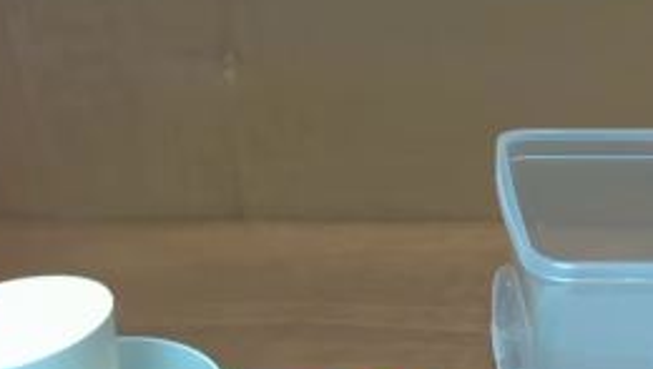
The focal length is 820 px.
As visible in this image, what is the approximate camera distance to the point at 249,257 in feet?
1.970

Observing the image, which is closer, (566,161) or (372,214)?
(566,161)

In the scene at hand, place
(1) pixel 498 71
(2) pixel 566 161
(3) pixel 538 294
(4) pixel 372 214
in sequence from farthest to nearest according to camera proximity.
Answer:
(4) pixel 372 214, (1) pixel 498 71, (2) pixel 566 161, (3) pixel 538 294

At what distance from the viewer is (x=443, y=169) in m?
0.622

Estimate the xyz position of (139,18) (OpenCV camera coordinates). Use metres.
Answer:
(-0.126, -0.114, 0.612)

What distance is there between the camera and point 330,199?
0.645 m

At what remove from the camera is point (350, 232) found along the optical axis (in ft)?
2.079

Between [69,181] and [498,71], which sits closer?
[498,71]

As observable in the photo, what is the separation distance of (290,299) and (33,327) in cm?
20.0

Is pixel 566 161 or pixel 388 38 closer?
pixel 566 161

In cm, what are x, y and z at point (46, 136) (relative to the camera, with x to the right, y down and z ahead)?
(-20.3, -3.4, 65.7)

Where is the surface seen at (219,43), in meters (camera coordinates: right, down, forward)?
(-0.072, -0.098, 0.611)

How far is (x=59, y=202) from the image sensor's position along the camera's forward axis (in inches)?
26.70

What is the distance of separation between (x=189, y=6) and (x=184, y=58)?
0.038 m

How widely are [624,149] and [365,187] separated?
0.733 feet

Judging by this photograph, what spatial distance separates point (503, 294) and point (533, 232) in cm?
5.6

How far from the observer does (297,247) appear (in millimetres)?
610

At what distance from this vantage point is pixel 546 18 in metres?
0.568

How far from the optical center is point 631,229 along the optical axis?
489 mm

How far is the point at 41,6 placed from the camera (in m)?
0.619

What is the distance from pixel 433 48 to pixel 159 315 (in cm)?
26.0

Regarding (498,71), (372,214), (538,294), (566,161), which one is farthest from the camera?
(372,214)

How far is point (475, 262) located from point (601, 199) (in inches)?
4.57
